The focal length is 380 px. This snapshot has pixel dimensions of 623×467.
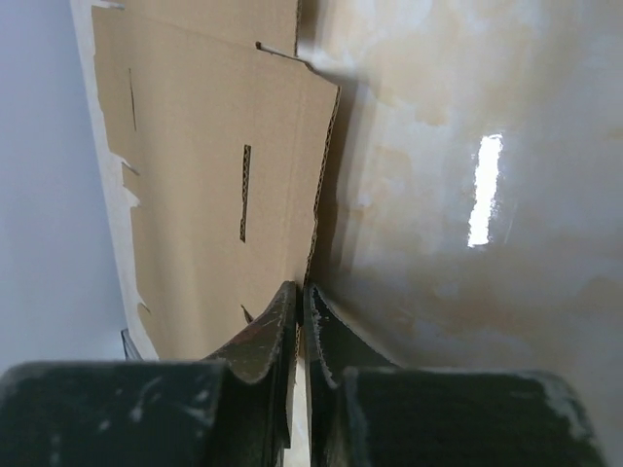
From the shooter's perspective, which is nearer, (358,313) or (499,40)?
(499,40)

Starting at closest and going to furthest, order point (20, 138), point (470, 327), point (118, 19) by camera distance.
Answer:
point (470, 327) < point (118, 19) < point (20, 138)

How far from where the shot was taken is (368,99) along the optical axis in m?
0.112

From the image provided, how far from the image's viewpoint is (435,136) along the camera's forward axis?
9.6 cm

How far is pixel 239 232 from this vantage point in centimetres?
19.6

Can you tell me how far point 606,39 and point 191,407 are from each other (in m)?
0.085

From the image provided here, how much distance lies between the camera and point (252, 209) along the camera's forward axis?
0.590 ft

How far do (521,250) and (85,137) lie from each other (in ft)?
2.013

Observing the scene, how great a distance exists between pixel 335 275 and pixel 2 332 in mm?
626

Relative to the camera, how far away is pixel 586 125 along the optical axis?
2.76 inches

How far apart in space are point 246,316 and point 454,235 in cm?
14.2

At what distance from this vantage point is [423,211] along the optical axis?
0.339 feet

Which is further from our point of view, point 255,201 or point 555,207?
point 255,201

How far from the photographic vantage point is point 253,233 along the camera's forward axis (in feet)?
0.604

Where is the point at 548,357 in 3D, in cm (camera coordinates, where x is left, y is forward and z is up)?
(-5.3, 8.4, -2.7)

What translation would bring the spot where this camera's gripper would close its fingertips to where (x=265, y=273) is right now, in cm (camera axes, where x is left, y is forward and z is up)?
(1.8, 3.3, 0.2)

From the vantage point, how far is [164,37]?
0.227 meters

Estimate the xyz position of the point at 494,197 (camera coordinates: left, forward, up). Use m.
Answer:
(-0.042, 0.087, 0.009)

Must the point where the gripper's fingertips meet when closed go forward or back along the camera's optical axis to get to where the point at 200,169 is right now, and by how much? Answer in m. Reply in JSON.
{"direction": "forward", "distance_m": 0.074}

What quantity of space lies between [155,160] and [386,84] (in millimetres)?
234

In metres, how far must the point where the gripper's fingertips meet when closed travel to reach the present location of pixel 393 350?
0.043

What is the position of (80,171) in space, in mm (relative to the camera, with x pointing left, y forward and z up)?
(340, 556, 96)

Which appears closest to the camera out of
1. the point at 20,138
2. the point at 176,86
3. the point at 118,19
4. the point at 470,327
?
the point at 470,327

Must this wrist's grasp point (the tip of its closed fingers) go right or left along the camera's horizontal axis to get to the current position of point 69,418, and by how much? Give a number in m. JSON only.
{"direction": "left", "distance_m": 0.016}

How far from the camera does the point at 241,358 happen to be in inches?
3.01

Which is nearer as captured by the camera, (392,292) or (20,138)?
(392,292)

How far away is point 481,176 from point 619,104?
0.093ft
